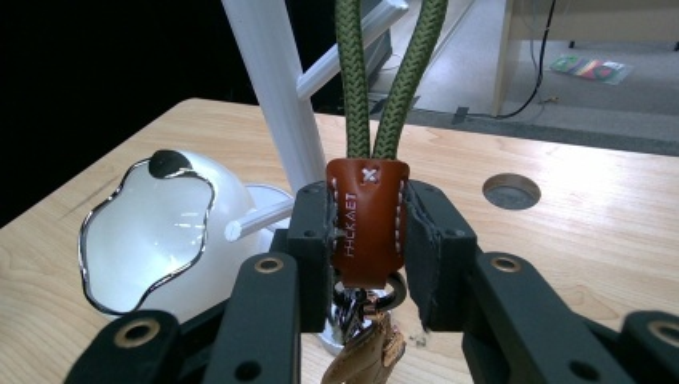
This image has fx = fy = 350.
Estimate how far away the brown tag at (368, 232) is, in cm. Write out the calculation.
Actual size ≈ 3.6 cm
Edges: (368, 159), (368, 287)
Apparent size = 287 - 159 = 128 px
Depth = focal length × actual size / apparent size = 350 × 3.6 / 128 = 9.8 cm
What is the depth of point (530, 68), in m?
1.63
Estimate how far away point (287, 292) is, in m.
0.06
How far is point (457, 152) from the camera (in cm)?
37.3
